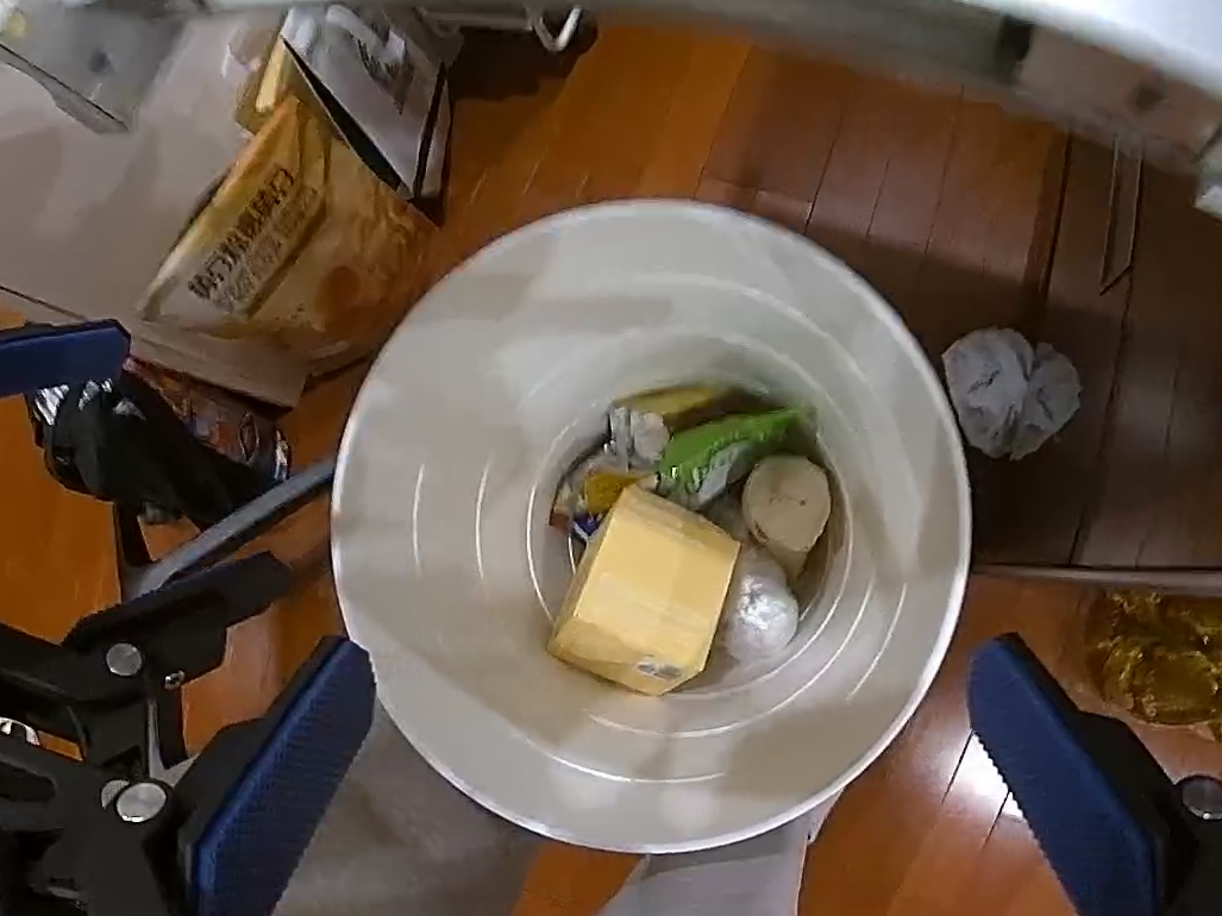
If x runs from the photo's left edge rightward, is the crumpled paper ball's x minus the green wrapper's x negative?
no
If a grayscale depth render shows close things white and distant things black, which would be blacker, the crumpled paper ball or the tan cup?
the crumpled paper ball
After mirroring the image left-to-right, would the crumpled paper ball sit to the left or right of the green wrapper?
left
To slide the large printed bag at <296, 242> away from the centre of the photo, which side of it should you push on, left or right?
right
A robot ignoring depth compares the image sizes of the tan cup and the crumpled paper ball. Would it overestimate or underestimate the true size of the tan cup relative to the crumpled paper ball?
overestimate
